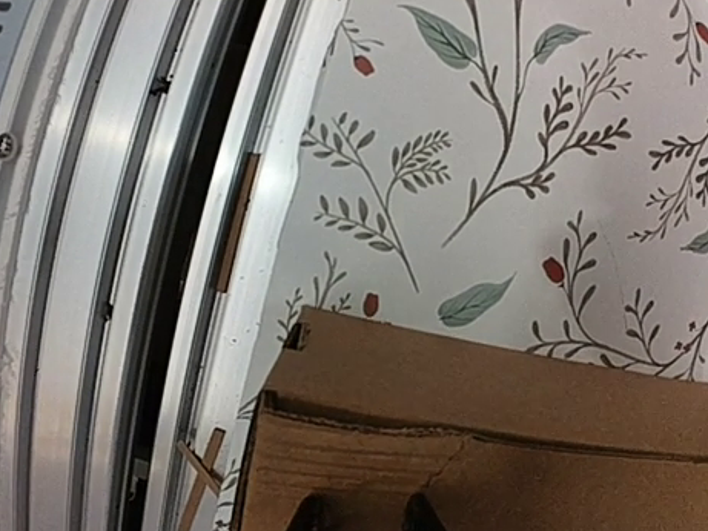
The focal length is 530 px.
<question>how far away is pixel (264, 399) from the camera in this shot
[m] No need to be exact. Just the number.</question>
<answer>0.09</answer>
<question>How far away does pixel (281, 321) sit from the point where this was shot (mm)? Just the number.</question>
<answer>189</answer>
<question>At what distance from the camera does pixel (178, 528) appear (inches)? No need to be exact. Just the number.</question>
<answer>8</answer>
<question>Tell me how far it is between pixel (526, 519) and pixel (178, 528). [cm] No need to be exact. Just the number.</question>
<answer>18</answer>
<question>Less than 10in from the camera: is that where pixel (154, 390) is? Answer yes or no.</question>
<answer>yes</answer>
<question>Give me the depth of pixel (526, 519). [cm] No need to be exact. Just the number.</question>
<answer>10</answer>
